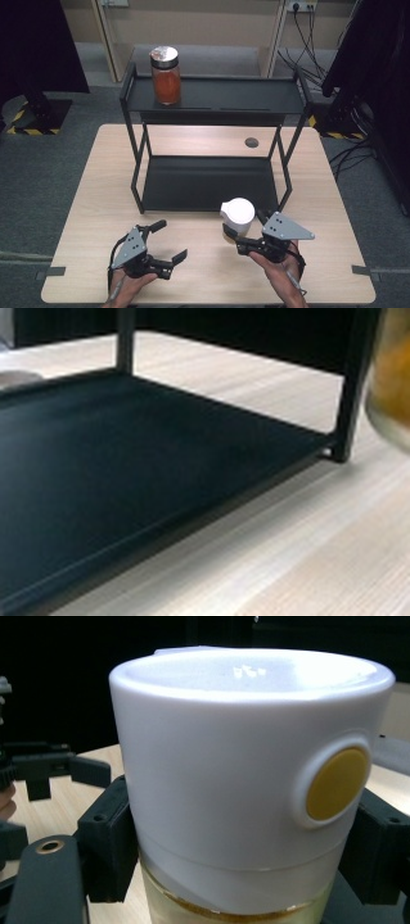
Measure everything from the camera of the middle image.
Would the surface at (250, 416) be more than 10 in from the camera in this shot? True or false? True.
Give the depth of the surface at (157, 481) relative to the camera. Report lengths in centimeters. 31.9 cm.
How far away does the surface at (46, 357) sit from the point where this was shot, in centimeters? 59.2 cm.
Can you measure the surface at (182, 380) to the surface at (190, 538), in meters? 0.273 m.
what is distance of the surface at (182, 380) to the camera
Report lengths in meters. 0.539 m.
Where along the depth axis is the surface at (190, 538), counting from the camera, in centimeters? 28.8 cm.
